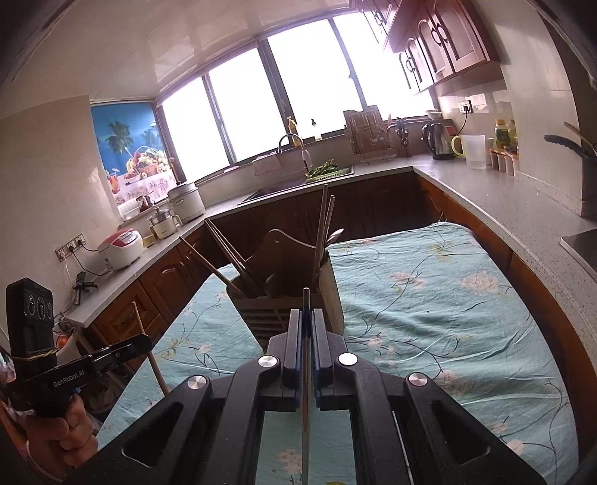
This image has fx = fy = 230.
Prompt: Of pixel x=162, y=197 and pixel x=224, y=304, which one is farther from the camera?
(a) pixel x=224, y=304 (b) pixel x=162, y=197
Response: (b)

Prompt: Say the depth of pixel x=243, y=314.
(a) 105.5 centimetres (b) 57.7 centimetres (c) 31.5 centimetres
Response: (c)

Prompt: How far does pixel x=118, y=274 lie from the point of view of this shot?
(a) 48.9 centimetres (b) 95.3 centimetres
Response: (b)

Prompt: What distance separates pixel x=446, y=93 from pixel x=162, y=197?
(a) 244.3 centimetres (b) 440.2 centimetres (c) 1429.2 centimetres (d) 793.1 centimetres
Response: (a)

